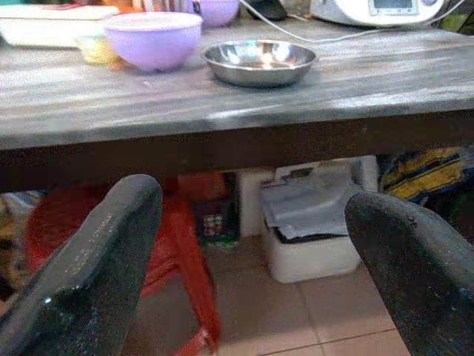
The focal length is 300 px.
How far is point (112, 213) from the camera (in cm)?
7.1
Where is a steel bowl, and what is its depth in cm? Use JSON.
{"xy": [259, 62], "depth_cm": 42.0}
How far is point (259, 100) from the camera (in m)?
0.339
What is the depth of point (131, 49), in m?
0.374
